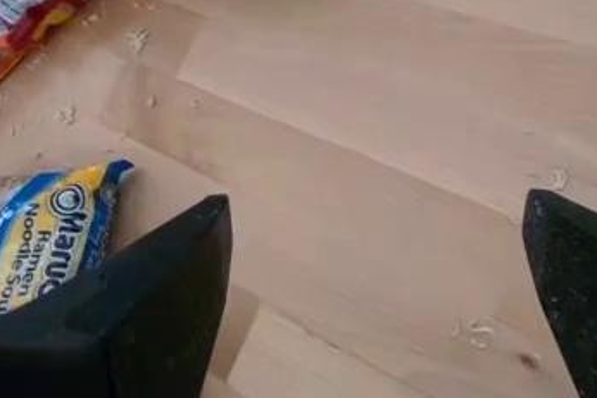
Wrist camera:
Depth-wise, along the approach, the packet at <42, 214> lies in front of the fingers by 19.0 cm.
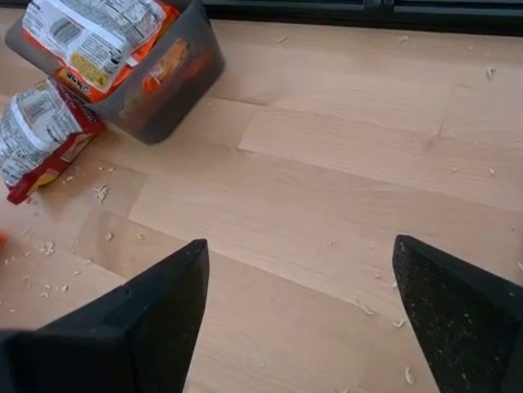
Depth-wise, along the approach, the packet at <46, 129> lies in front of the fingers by 26.0 cm.
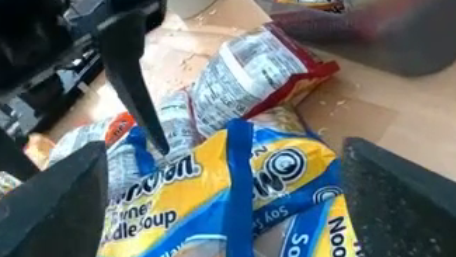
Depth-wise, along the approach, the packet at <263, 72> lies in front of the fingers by 23.8 cm.
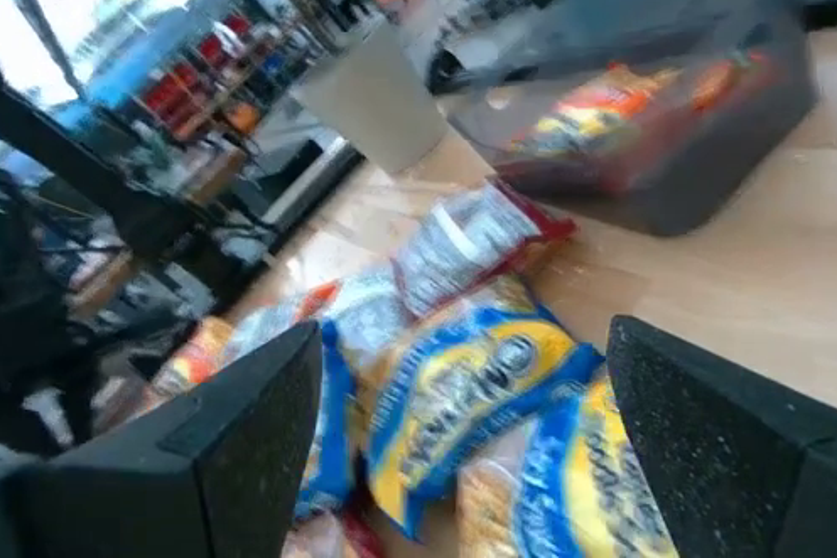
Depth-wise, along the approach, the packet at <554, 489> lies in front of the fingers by 5.2 cm.
